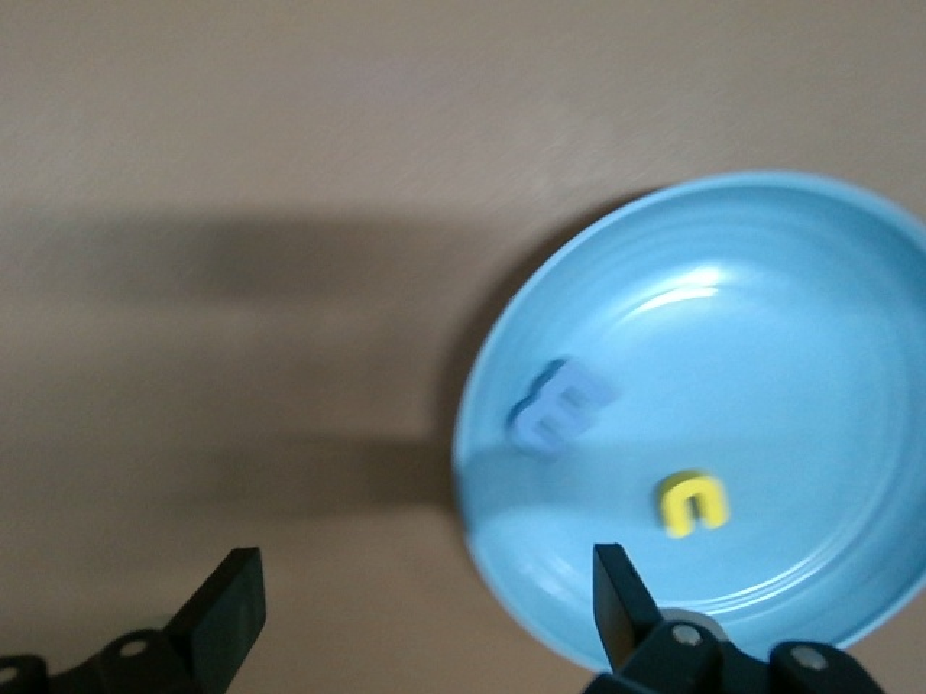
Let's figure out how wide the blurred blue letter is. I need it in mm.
about 37 mm
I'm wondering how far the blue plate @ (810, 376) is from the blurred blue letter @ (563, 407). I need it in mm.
about 98 mm
